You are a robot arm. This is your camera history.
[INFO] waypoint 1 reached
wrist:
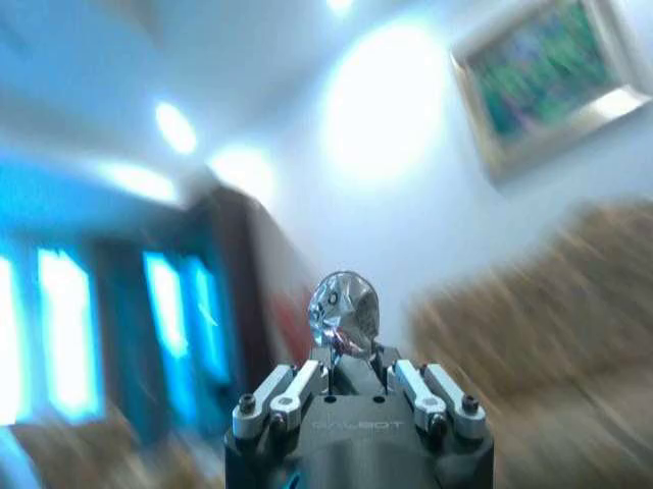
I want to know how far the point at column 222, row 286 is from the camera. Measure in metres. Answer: 2.26 meters
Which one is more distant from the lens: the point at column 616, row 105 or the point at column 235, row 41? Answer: the point at column 235, row 41
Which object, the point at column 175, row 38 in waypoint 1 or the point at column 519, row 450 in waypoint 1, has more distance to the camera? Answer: the point at column 175, row 38 in waypoint 1
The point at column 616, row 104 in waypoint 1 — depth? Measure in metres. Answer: 1.62 meters
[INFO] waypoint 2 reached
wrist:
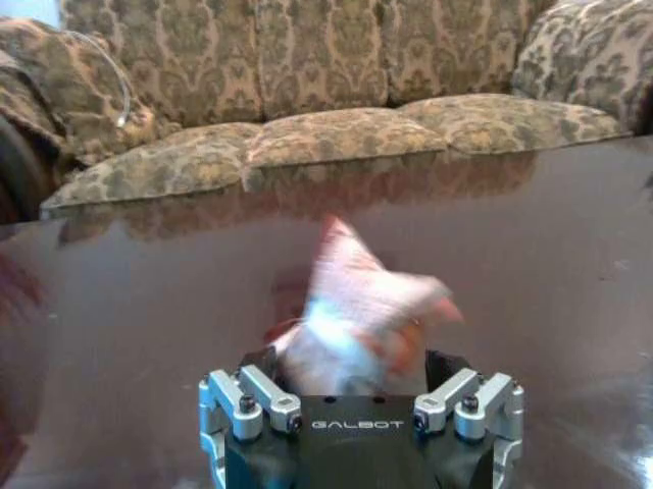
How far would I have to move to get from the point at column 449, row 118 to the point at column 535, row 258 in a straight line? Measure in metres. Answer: 0.83 meters
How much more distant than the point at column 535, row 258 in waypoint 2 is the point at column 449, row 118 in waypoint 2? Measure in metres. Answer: 0.75 meters
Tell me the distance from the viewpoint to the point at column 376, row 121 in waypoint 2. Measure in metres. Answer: 1.01 meters
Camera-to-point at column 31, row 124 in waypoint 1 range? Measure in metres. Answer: 2.03 meters
